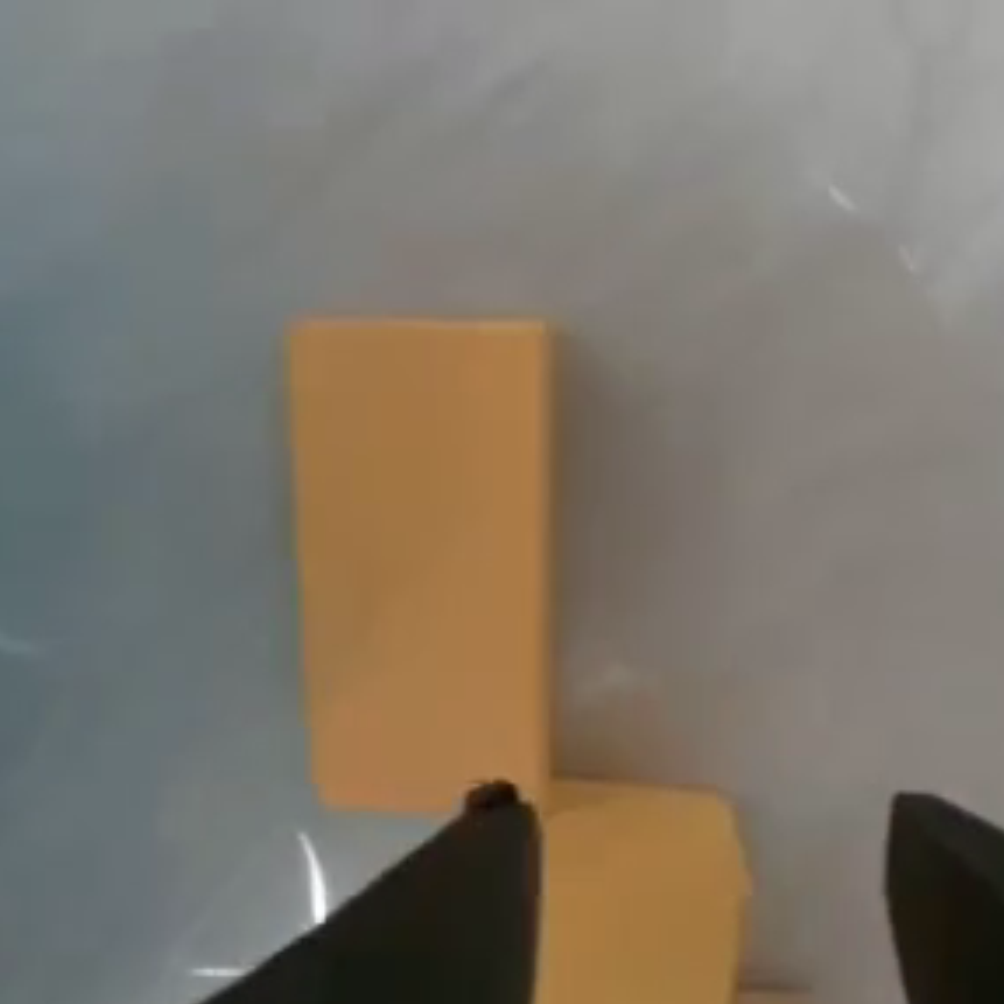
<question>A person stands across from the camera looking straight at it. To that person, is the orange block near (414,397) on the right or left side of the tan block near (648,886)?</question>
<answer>right</answer>
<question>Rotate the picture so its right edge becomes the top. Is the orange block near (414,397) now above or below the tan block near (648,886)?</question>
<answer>below</answer>
